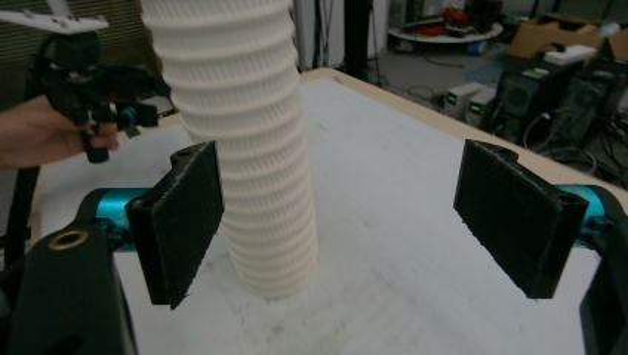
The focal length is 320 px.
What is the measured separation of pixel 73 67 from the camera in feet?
1.069

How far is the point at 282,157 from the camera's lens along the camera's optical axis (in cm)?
20.2

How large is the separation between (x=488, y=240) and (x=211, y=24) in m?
0.145

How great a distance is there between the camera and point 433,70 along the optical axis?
2475 mm

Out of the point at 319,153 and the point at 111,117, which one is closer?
the point at 111,117

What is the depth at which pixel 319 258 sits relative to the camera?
1.011 feet

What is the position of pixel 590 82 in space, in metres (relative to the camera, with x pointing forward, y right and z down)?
(1.341, 1.160, -0.399)

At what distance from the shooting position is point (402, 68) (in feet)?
8.306

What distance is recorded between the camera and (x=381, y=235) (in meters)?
0.325

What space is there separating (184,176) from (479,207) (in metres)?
0.086

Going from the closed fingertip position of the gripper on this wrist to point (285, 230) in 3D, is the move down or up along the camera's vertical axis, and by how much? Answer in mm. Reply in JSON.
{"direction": "down", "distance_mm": 32}

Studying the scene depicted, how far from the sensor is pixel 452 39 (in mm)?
2604

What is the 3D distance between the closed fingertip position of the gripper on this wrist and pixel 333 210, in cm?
24.9

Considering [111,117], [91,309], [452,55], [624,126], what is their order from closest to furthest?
[91,309], [111,117], [624,126], [452,55]

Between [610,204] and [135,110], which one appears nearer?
[610,204]

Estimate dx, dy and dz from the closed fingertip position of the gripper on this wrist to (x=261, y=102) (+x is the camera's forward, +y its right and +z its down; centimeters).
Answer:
(6.4, -3.7, -4.7)

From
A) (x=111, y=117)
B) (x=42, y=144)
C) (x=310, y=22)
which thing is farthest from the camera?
(x=310, y=22)

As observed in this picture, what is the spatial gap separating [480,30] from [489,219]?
10.584ft

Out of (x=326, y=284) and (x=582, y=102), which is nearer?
(x=326, y=284)

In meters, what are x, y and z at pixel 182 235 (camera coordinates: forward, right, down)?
(0.082, -0.033, 0.015)

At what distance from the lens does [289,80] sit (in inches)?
7.30

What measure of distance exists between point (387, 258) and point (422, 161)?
6.62 inches

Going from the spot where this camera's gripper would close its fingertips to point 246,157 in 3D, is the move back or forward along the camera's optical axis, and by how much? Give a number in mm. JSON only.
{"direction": "forward", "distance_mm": 78}

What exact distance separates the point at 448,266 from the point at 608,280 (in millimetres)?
244

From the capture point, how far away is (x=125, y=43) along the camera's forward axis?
261.3 centimetres

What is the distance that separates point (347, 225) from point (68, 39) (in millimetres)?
335

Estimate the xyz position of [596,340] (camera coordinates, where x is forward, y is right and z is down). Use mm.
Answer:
(63, 55, 32)
